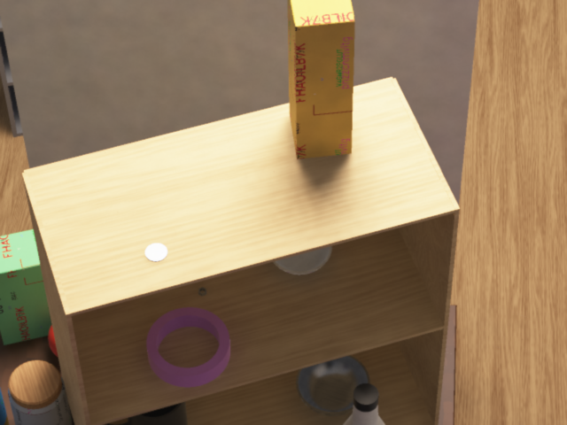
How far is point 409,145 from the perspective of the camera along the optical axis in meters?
2.108

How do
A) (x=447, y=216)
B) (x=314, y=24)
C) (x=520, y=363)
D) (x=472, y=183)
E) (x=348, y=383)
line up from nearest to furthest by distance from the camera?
(x=314, y=24) → (x=447, y=216) → (x=348, y=383) → (x=520, y=363) → (x=472, y=183)

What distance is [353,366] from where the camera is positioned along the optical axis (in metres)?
2.442

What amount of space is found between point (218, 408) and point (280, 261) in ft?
0.850

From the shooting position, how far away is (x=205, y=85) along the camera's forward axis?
2.728 metres

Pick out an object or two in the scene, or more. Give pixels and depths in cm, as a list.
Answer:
- box (321,76): 199.2 cm

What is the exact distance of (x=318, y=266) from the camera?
2258 millimetres

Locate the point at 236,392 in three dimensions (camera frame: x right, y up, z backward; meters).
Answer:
(-0.062, -0.240, -2.443)

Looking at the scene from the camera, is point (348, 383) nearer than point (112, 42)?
Yes

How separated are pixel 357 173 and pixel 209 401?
1.621 feet

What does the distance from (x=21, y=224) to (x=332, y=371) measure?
1.208 meters

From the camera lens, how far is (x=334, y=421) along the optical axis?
95.02 inches

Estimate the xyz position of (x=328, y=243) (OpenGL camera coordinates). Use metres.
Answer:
(0.049, -0.035, -2.022)

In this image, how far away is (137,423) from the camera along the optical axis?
234.4cm

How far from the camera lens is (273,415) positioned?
2.420m

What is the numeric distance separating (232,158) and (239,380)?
27.5cm

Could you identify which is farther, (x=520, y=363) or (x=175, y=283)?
(x=520, y=363)

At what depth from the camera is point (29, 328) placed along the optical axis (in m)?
2.488
